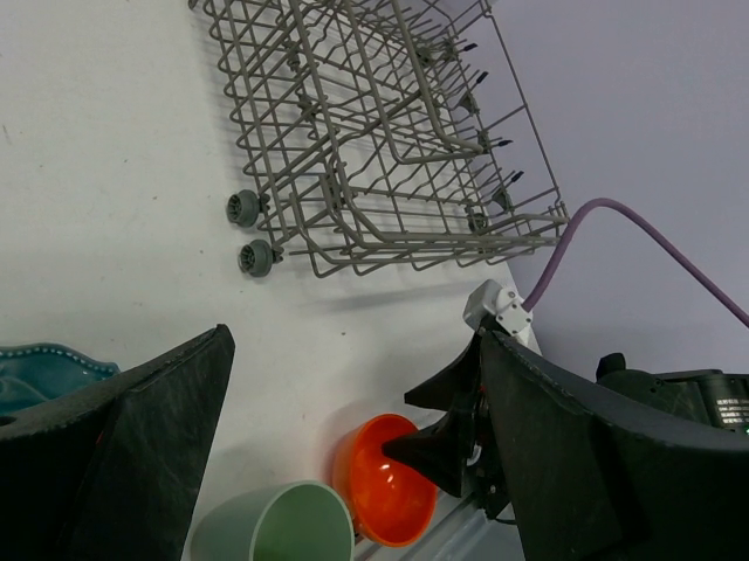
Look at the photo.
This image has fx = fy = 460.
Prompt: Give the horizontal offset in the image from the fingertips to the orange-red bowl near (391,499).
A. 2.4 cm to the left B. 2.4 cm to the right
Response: B

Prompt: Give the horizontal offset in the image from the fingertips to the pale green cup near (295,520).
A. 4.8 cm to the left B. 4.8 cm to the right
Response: A

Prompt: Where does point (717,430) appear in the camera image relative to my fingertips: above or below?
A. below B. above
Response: A

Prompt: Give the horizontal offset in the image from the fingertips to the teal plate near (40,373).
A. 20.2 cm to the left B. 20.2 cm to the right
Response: A

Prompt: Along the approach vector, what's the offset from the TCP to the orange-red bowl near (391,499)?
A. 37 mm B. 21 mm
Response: A

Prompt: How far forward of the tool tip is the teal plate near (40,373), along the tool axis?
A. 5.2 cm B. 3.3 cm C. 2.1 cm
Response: A

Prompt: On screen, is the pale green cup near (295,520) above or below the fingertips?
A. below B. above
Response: A

